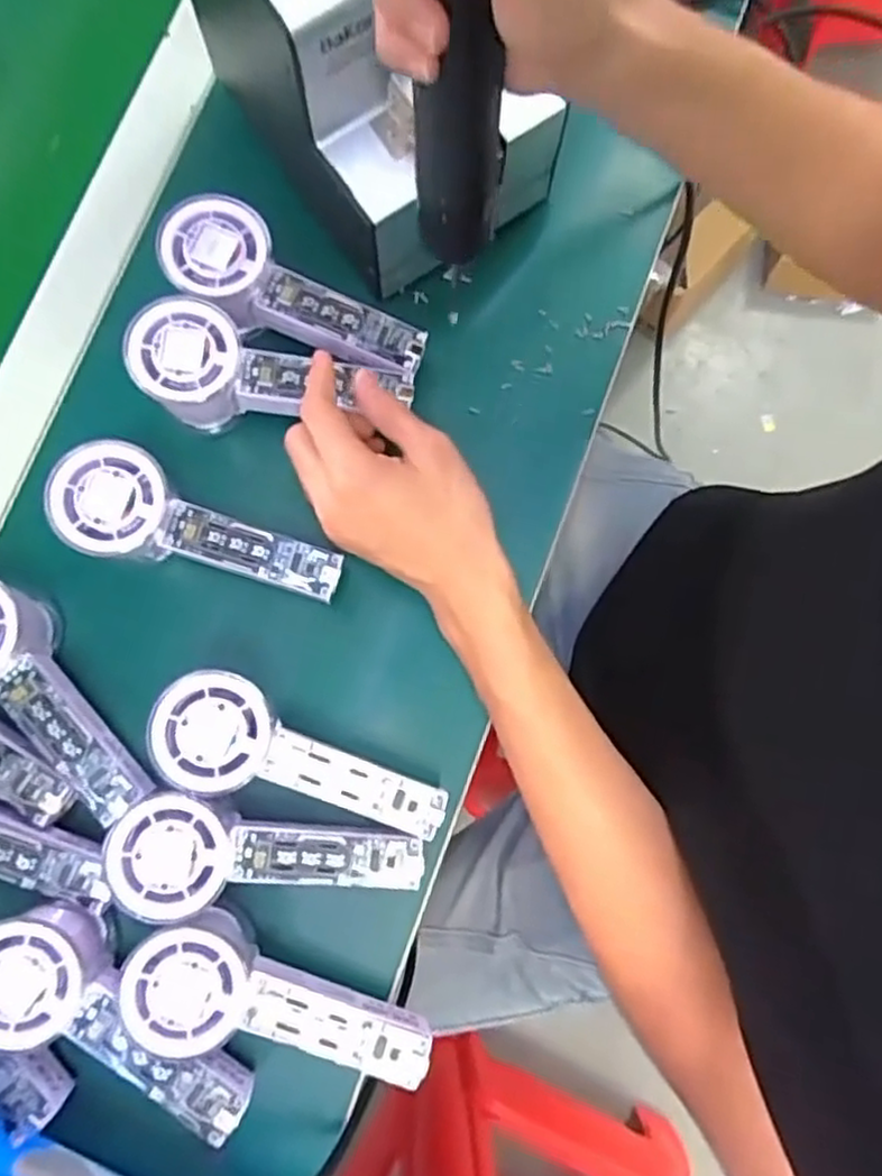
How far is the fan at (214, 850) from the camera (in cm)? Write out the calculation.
Endpoints: (106, 884), (419, 842)
Physical size: about 15.7 cm
Apparent size = sqrt((419 - 106)^2 + (884 - 842)^2) = 316 px
Focal length: about 780 px
Depth = focal length * physical size / apparent size = 780 * 15.7 / 316 = 38.8 cm
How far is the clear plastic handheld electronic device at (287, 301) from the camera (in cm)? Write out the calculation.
Endpoints: (166, 216), (418, 371)
Physical size: about 16.3 cm
Apparent size = sqrt((418 - 166)^2 + (371 - 216)^2) = 296 px
Depth = focal length * physical size / apparent size = 780 * 16.3 / 296 = 43.0 cm
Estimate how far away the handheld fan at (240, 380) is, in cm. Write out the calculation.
Endpoints: (148, 305), (411, 402)
Physical size: about 15.4 cm
Apparent size = sqrt((411 - 148)^2 + (402 - 305)^2) = 280 px
Depth = focal length * physical size / apparent size = 780 * 15.4 / 280 = 42.9 cm
